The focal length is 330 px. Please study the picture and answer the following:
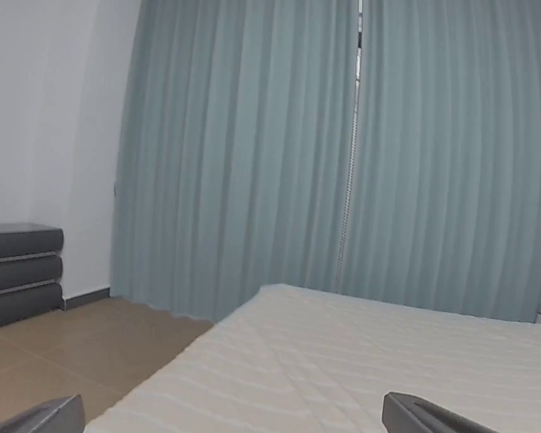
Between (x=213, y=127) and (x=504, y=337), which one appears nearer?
(x=504, y=337)

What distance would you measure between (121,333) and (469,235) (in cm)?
211.0

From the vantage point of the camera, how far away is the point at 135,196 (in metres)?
2.228

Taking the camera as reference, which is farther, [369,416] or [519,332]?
[519,332]

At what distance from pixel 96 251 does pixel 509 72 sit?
9.762 ft

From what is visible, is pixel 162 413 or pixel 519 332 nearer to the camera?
pixel 162 413

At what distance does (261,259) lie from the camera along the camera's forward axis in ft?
6.673

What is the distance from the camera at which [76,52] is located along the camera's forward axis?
1.821 metres

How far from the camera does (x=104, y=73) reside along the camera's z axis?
1.989 m

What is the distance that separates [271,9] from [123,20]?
1.080 m

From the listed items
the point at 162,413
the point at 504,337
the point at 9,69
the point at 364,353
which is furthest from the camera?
the point at 9,69

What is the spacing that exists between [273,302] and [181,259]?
101.9 cm

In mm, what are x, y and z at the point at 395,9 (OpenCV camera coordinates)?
(815, -1320, 1858)

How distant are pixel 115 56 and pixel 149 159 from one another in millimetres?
809

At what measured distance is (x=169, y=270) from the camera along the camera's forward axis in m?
2.174

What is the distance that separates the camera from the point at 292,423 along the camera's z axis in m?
0.534

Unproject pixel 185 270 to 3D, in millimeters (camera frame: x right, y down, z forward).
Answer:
(-577, 364, 2149)

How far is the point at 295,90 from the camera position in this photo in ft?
6.538

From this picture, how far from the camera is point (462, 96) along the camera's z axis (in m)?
1.781

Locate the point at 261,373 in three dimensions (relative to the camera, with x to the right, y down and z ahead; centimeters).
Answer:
(-1.6, 36.9, 72.0)

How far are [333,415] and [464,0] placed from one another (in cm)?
243.1

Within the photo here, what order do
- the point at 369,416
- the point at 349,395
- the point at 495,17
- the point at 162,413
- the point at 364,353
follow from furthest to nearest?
1. the point at 495,17
2. the point at 364,353
3. the point at 349,395
4. the point at 369,416
5. the point at 162,413

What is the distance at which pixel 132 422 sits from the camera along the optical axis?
1.473 ft
